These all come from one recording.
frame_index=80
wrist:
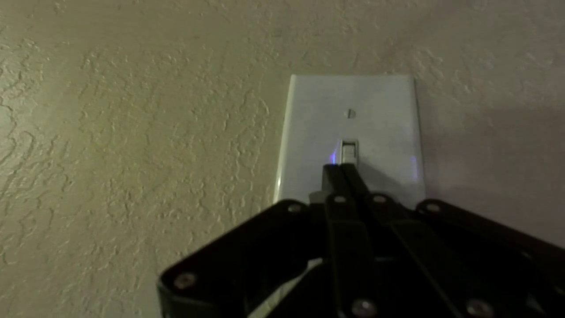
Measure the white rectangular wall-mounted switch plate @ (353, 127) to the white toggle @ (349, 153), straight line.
0.020m
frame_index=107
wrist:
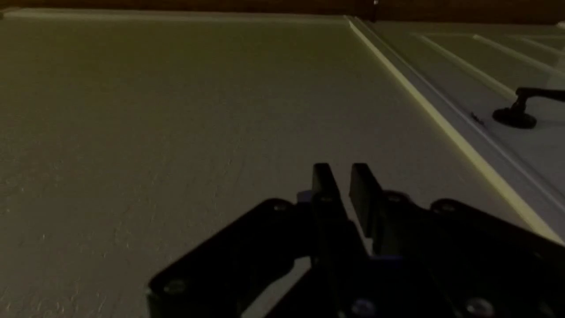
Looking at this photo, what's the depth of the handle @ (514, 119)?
0.537m
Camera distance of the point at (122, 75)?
0.650m
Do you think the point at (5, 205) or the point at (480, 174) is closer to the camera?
The point at (5, 205)
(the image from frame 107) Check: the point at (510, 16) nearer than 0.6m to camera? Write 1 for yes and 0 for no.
0
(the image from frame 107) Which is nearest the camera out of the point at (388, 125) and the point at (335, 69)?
The point at (388, 125)
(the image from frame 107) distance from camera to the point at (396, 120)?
0.536m
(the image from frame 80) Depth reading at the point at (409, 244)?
0.094m
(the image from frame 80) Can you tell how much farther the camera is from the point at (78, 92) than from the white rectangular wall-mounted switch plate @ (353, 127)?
0.046m
